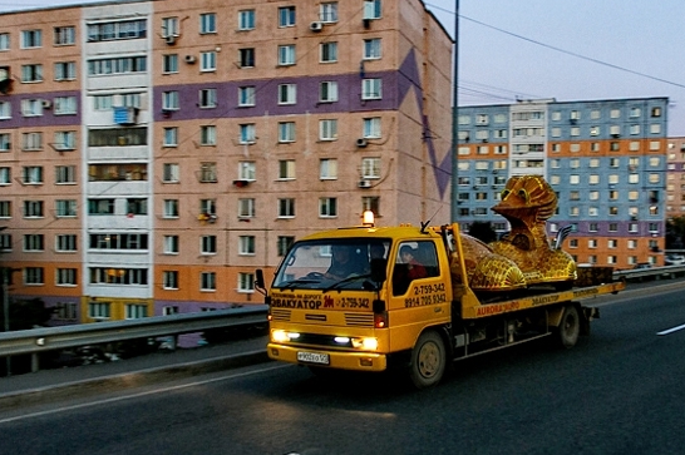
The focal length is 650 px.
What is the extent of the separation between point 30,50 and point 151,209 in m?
13.5

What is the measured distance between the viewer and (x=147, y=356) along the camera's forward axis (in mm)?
10542

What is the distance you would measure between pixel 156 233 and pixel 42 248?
833cm

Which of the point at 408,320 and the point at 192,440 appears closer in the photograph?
the point at 192,440

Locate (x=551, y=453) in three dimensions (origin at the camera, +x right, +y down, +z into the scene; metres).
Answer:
(1.80, 1.95, 5.46)

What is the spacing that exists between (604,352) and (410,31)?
32.4 meters

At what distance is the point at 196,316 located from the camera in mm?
10927

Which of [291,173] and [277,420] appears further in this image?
[291,173]

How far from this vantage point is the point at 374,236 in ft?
27.4

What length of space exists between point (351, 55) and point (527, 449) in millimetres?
34843

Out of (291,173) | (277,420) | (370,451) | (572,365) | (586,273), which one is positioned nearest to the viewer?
(370,451)

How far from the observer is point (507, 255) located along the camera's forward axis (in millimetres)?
11269

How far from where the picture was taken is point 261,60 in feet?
132

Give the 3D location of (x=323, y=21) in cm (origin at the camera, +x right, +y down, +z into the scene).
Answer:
(-107, -1198, 3869)

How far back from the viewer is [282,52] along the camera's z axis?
39.9m

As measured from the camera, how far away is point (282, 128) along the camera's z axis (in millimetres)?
39900

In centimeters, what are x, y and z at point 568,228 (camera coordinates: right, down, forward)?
(417, 3, 1176)

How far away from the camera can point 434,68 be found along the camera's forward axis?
4425cm

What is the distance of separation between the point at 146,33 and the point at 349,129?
15.0m

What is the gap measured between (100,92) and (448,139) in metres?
24.4

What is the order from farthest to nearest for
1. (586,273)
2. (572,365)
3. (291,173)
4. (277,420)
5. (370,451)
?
(291,173)
(586,273)
(572,365)
(277,420)
(370,451)

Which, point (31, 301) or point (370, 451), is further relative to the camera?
point (31, 301)

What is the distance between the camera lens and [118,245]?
43.1 meters
